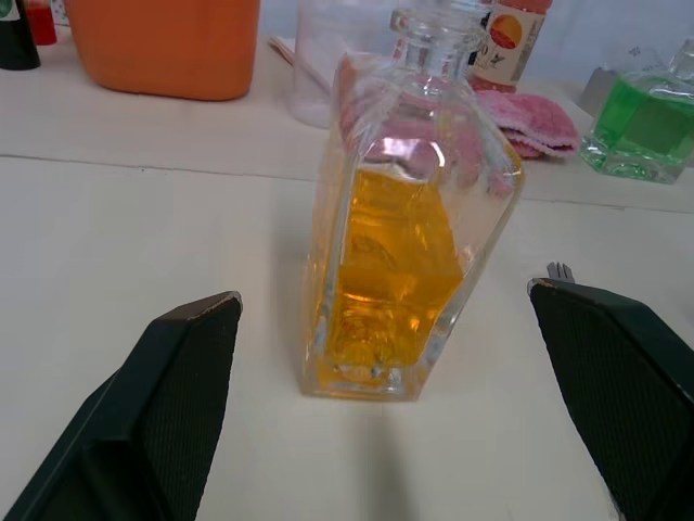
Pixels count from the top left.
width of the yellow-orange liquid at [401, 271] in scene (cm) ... 4
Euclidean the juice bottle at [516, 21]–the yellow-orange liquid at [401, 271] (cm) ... 47
